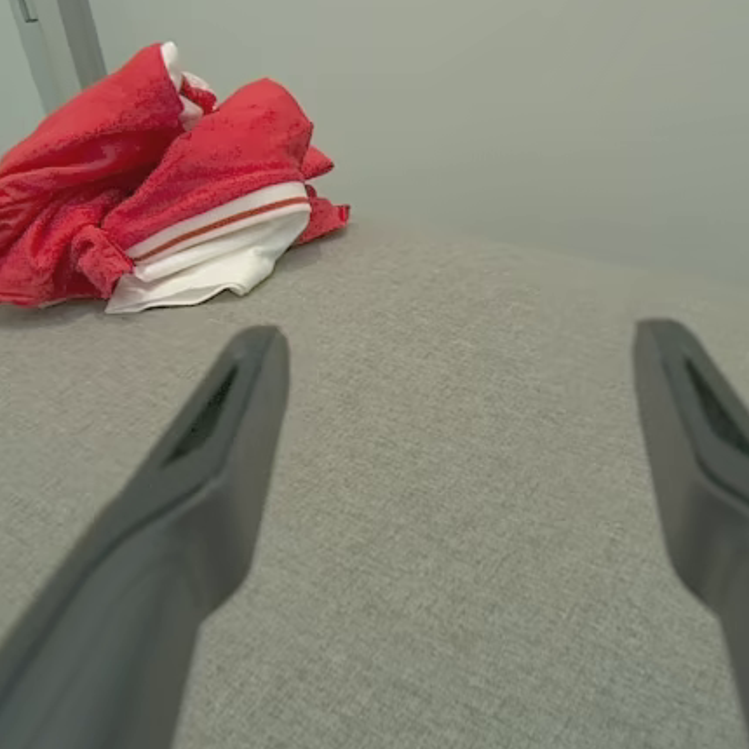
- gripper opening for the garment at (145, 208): 12 cm
